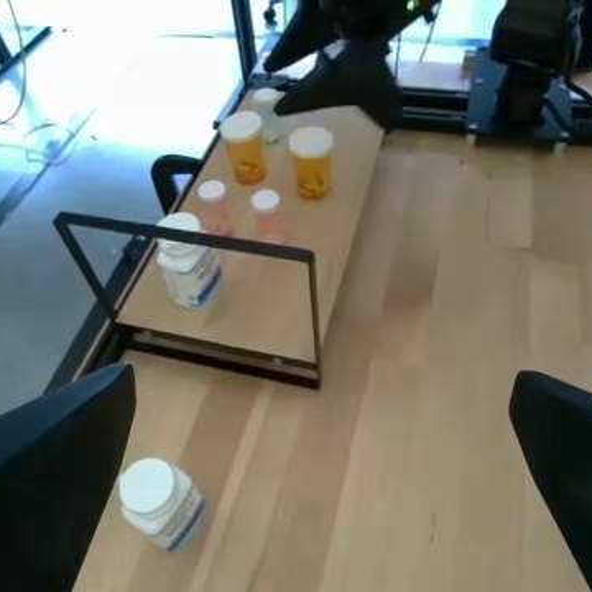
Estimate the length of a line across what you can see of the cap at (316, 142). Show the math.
True span ≈ 4.3 cm
Edges: (290, 142), (333, 142)
Apparent span = 333 - 290 = 43 px
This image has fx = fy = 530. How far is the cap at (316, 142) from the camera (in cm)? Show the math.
Depth = focal length × true span / apparent span = 530 × 4.3 / 43 = 53.0 cm
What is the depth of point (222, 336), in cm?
48.4
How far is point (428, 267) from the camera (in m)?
0.57
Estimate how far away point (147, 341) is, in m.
0.53
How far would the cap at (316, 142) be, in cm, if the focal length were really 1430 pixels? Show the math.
Depth = focal length × true span / apparent span = 1430 × 4.3 / 43 = 143.0 cm
